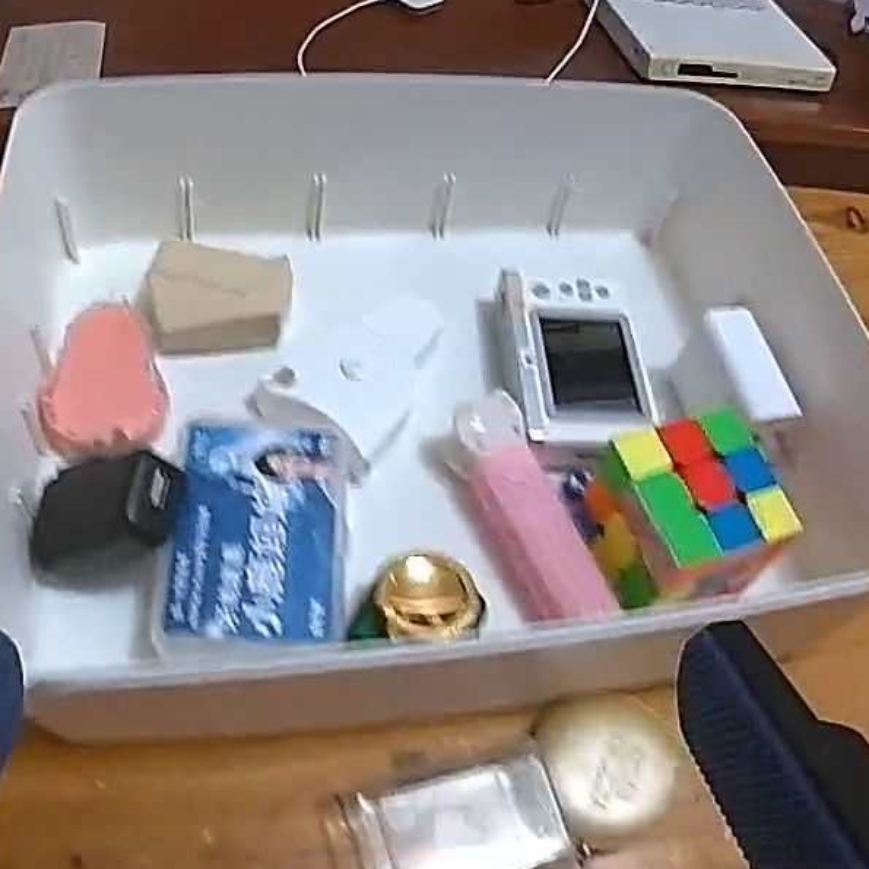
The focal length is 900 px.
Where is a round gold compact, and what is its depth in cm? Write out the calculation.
Position in the image: (424, 595)
Opposite edges: (371, 597), (482, 597)
Size in the image = 482 − 371 = 111 px
Physical size ≈ 3.3 cm
Distance = focal length × physical size ÷ size in the image = 900 × 3.3 ÷ 111 = 26.8 cm
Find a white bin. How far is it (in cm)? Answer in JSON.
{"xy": [392, 186], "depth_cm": 38.8}
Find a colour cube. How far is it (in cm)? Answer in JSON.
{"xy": [684, 503], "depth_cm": 27.1}
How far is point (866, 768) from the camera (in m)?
0.07
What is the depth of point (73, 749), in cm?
26.0
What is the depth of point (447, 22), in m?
1.06
